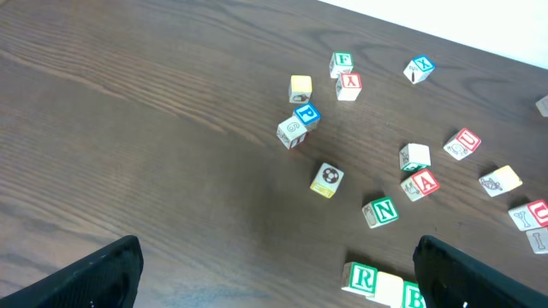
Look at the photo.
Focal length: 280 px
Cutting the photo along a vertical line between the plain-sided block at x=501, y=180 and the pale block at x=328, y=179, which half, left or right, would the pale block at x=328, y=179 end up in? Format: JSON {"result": "left"}
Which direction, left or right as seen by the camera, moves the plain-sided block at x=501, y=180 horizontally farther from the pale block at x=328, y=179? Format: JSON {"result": "right"}
